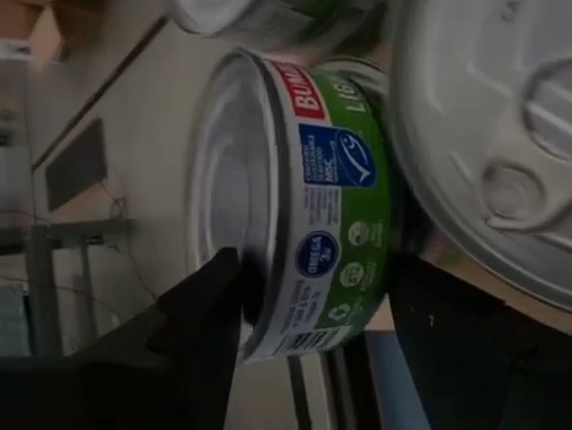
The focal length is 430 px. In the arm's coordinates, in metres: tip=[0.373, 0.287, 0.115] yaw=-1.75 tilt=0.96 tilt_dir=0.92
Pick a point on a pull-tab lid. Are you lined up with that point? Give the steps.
Pull-tab lid: pixel (560, 127)
Going straight down, the gripper lands at: (340, 269)
Gap right in the picture: about 0.053 m
Gap up in the picture: about 0.030 m
Picture right, in the arm's axes = (cos(yaw), sin(yaw)) = (cos(-1.75), sin(-1.75)) = (-0.178, -0.984)
Picture up, in the arm's axes = (-sin(yaw), cos(yaw)) = (0.984, -0.178)
Move = gap right * picture right + gap up * picture up = 0.053 * (-0.178, -0.984) + 0.030 * (0.984, -0.178) = (0.020, -0.057) m
New position = tip + move = (0.373, 0.287) + (0.020, -0.057) = (0.393, 0.230) m
Distance to move = sqrt(0.020^2 + (-0.057)^2) = 0.060 m
Lined up (within 0.02 m)? 0.060 >= 0.02, so no
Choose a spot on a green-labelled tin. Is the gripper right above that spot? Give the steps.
Green-labelled tin: pixel (316, 206)
Going straight down, the gripper lands at: (340, 269)
Gap right in the picture: about 0.013 m (measured in the arm's xy plane; from this camera angle, the point appears left of the landing spot)
Gap up in the picture: about 0.017 m
Picture right, in the arm's axes = (cos(yaw), sin(yaw)) = (cos(-1.75), sin(-1.75)) = (-0.178, -0.984)
Picture up, in the arm's axes = (-sin(yaw), cos(yaw)) = (0.984, -0.178)
Move = gap right * picture right + gap up * picture up = 0.013 * (-0.178, -0.984) + 0.017 * (0.984, -0.178) = (0.014, -0.016) m
New position = tip + move = (0.373, 0.287) + (0.014, -0.016) = (0.387, 0.271) m
Distance to move = sqrt(0.014^2 + (-0.016)^2) = 0.021 m
Lined up (within 0.02 m)? 0.021 >= 0.02, so no
